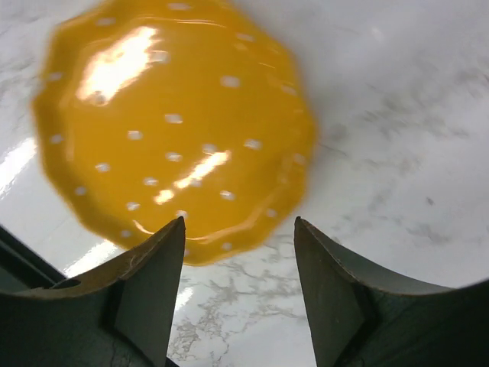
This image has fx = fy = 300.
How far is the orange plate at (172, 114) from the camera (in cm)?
21.1
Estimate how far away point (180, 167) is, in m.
0.224
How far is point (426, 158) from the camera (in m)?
0.225
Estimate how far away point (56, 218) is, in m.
0.261
